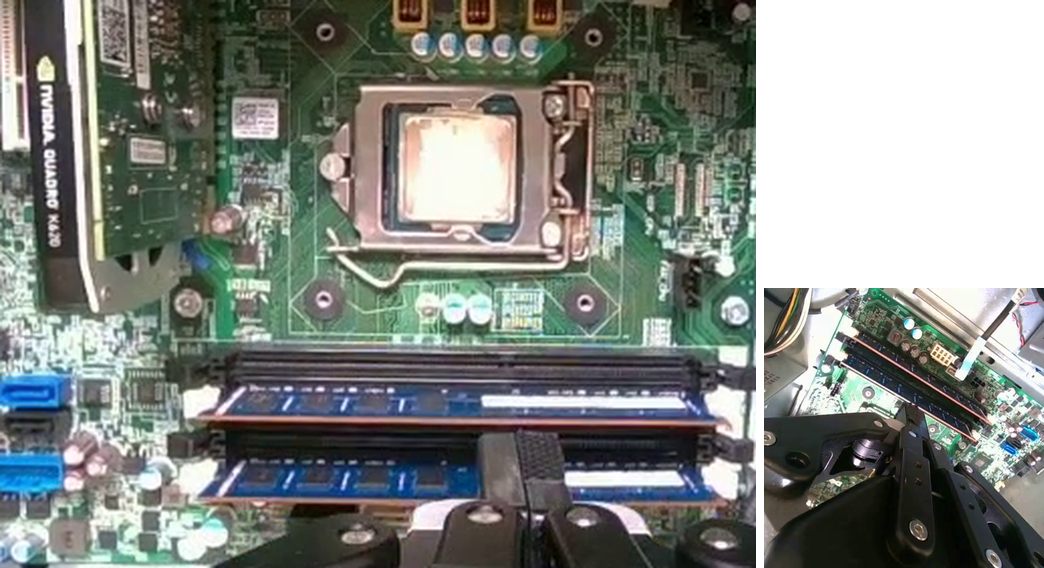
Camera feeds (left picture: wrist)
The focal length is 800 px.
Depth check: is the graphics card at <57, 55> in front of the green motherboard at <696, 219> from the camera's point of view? Yep.
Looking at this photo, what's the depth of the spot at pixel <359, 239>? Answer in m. I'd estimate 0.228 meters.
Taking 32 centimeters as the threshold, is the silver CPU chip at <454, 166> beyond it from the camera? Nope.
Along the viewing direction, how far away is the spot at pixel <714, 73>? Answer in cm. Roughly 21.5 centimeters from the viewpoint.
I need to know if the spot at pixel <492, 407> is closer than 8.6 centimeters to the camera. Nope.
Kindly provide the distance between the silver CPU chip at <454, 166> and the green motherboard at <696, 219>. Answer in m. Straight line: 0.071 meters.
